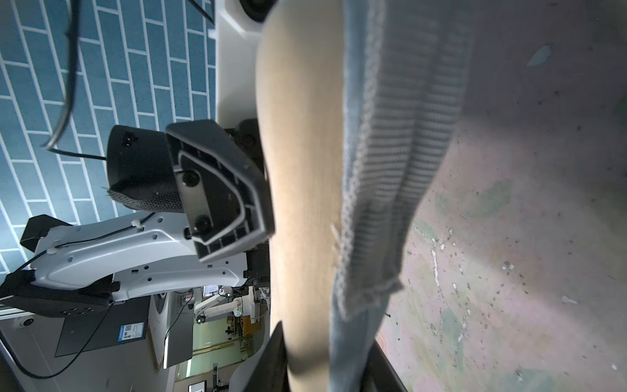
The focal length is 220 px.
camera distance: the point at 537,70 less than the point at 422,268? Yes.
Tell me which of the point at 484,339 and the point at 401,336 sits nearer to the lens. The point at 484,339.
What is the depth value of the point at 524,61? 14.4 cm.
depth of the point at 108,294 32.5 cm.
how far away is the point at 114,196 from the camera in this shot 17.4 cm.
Compute the norm of the vector from the point at 524,61 to the point at 401,336. 25.5 cm.
what is distance between the point at 422,268 and the point at 537,70 16.6 cm.
